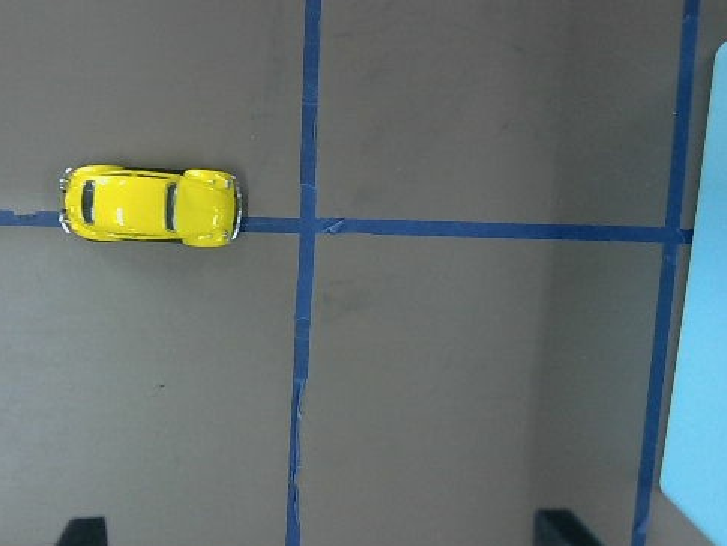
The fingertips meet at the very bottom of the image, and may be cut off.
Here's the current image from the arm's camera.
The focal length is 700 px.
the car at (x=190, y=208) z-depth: 41.9 centimeters
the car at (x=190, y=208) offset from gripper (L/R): left by 5.7 centimeters
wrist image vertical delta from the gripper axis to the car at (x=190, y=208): up by 7.0 centimeters
